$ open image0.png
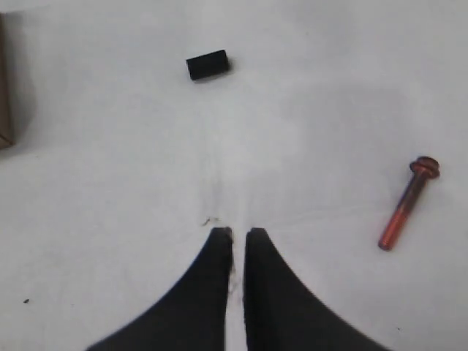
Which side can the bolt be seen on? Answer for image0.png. Right.
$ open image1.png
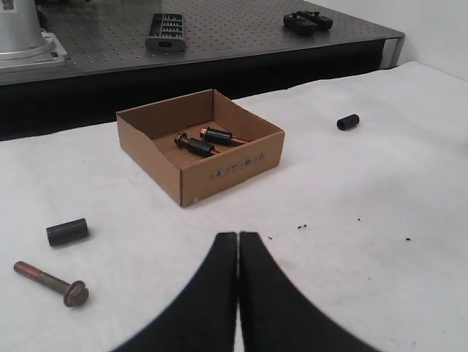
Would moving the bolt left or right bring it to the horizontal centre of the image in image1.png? Right.
